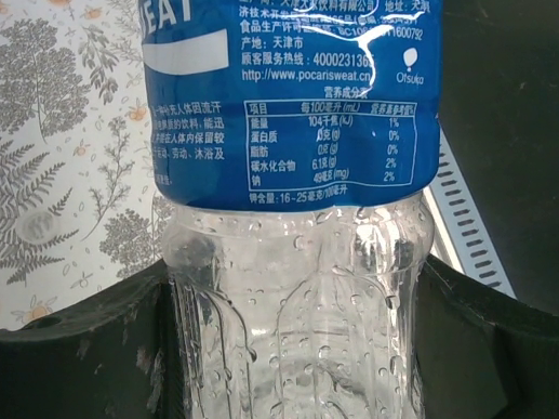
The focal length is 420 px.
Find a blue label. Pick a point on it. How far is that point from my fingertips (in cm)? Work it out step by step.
Where the fingertips would meet: at (304, 245), depth ≈ 14.9 cm
Blue label: at (294, 43), depth ≈ 6.8 cm
Forward = object depth − fingertip depth = 6.8 − 14.9 = -8.1 cm
Right of the fingertips ≈ -0.2 cm
Down from the fingertips ≈ -4.2 cm
Distance = √(forward² + right² + down²) = √((-8.1)² + (-0.2)² + (-4.2)²) = 9.1 cm
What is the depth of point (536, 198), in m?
0.450
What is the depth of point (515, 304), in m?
0.087
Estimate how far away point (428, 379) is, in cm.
10.7
